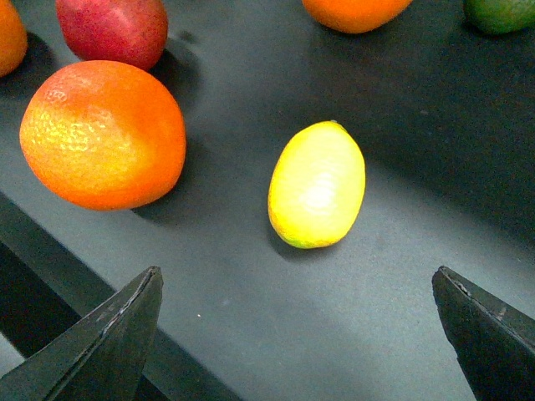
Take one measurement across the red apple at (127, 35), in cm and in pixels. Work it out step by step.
Real size ~ 7.4 cm
Edges: (63, 35), (167, 35)
Size in the image = 167 - 63 = 104 px
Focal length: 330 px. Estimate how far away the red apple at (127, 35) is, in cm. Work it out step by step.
Distance from the camera = focal length * real size / size in the image = 330 * 7.4 / 104 = 23.5 cm
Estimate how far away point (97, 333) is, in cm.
7.0
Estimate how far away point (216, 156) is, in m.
0.251
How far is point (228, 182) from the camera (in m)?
0.243
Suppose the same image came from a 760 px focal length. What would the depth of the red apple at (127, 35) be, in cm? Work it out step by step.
Distance from the camera = focal length * real size / size in the image = 760 * 7.4 / 104 = 54.1 cm
